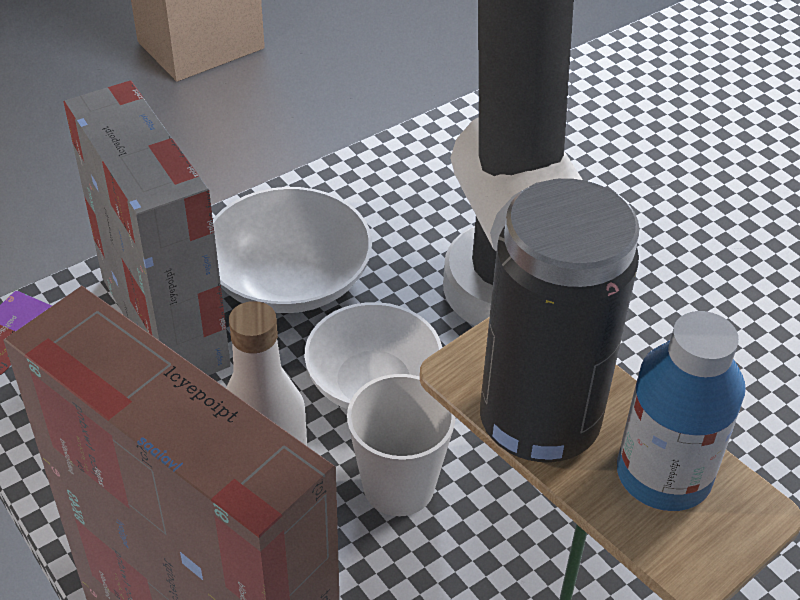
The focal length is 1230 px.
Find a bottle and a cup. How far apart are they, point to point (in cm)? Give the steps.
Bottle: at (682, 414), depth ≈ 57.6 cm
Cup: at (398, 431), depth ≈ 96.9 cm
Gap across the image ≈ 14.3 cm
Depth gap = 96.9 − 57.6 = 39.3 cm
Straight-line distance = √(gap across the image² + depth gap²) = √(14.3² + 39.3²) = 41.8 cm
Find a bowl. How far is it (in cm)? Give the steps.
Pixel: (366, 347)
Opposite edges: (309, 374), (426, 321)
Apparent size = √((426 − 309)² + (374 − 321)²) = 128 px
Physical size ≈ 11.1 cm
Distance = focal length × physical size / apparent size = 1230 × 11.1 / 128 = 106.7 cm
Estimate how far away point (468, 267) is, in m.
1.09
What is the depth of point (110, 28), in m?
2.48
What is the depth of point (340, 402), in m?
0.99
